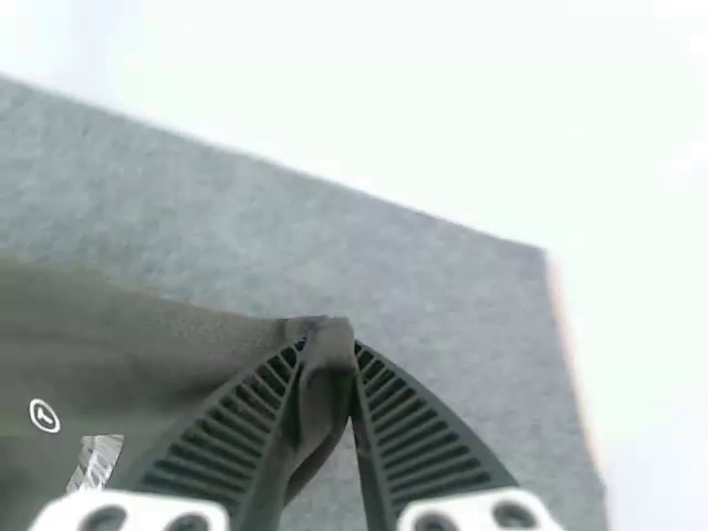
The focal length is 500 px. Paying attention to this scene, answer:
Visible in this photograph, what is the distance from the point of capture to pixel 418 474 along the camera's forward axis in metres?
0.09

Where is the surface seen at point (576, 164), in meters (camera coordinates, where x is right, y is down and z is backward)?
(0.237, -0.114, -0.561)

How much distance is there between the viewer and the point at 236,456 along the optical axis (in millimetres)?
88

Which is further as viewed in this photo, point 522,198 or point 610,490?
point 522,198

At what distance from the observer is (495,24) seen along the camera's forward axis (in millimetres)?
432

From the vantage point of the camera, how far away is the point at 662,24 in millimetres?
428

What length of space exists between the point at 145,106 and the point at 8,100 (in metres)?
0.11

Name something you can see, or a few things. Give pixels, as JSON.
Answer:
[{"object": "dark shirt", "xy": [133, 343]}]

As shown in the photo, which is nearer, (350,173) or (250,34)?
(250,34)

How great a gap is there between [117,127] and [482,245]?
1.410ft

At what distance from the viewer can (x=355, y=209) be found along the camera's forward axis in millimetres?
565

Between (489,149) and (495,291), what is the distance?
17.0cm

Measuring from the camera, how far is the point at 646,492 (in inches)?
20.05

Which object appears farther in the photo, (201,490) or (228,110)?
(228,110)

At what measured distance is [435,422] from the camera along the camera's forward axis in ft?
0.32

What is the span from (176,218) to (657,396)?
0.51 metres

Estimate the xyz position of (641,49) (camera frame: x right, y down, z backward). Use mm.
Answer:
(247, -194, -447)

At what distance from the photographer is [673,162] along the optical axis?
0.54 metres
